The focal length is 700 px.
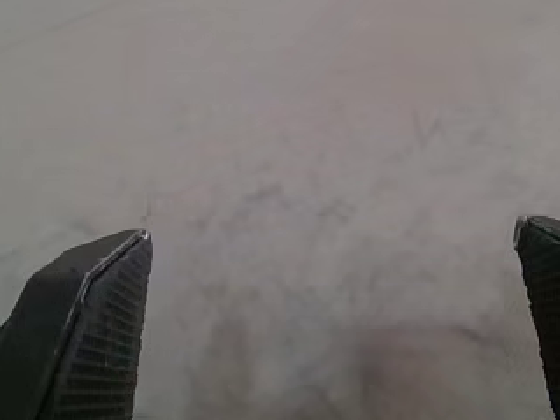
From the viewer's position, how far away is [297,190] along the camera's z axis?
173 mm

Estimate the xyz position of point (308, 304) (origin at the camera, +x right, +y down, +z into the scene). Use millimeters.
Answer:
(6, 20, 147)

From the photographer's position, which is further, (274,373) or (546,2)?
(546,2)

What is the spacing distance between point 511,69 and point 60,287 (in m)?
0.133

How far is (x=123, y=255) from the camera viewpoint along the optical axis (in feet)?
0.306

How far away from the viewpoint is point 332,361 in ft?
0.441

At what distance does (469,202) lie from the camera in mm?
149

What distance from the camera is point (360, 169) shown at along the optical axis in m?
0.169

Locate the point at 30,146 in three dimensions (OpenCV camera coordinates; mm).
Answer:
(-89, -23, 245)

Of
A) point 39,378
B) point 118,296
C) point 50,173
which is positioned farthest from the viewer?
point 50,173

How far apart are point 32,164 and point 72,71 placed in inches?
2.20

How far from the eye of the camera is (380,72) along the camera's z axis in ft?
0.630

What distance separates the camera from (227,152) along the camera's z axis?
7.69 inches

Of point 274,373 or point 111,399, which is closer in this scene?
point 111,399

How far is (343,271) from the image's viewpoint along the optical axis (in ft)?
0.489

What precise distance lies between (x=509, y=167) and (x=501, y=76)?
32 millimetres

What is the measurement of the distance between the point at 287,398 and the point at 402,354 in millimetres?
23

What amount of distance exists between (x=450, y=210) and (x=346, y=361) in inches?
1.61

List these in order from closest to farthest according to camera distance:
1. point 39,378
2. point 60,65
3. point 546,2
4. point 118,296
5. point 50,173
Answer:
point 39,378 → point 118,296 → point 546,2 → point 50,173 → point 60,65

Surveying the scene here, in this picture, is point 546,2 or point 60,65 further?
point 60,65

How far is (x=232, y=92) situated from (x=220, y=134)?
0.020 m

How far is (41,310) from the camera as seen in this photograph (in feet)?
0.239

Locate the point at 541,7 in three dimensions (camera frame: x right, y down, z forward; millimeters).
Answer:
(70, -54, 182)
